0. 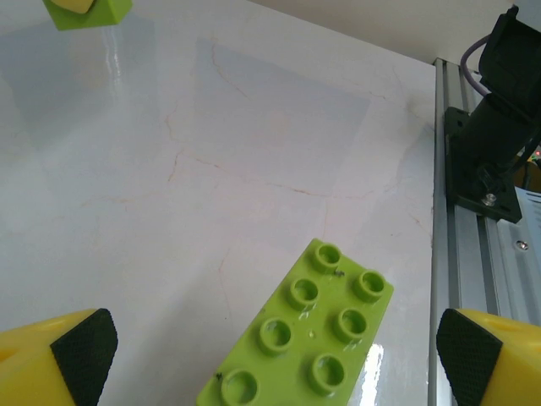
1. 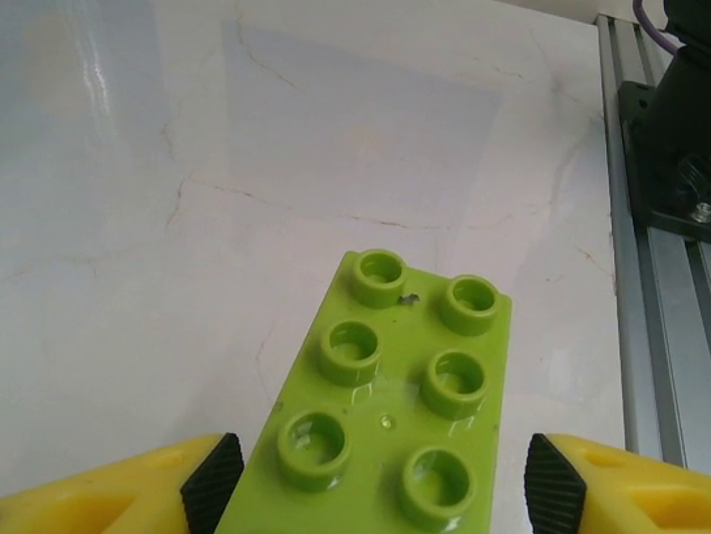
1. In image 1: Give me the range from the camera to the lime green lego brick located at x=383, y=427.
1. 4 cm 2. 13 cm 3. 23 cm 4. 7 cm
4
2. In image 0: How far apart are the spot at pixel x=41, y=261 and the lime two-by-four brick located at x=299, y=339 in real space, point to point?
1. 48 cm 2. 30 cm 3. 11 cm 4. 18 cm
4
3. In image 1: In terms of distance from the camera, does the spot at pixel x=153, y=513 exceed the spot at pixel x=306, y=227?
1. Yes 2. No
2
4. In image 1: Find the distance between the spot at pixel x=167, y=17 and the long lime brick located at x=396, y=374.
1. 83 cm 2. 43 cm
2
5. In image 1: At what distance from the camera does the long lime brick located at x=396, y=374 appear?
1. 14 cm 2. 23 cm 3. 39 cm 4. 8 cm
4
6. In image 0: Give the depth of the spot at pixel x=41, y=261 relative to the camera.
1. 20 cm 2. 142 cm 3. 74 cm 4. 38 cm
1
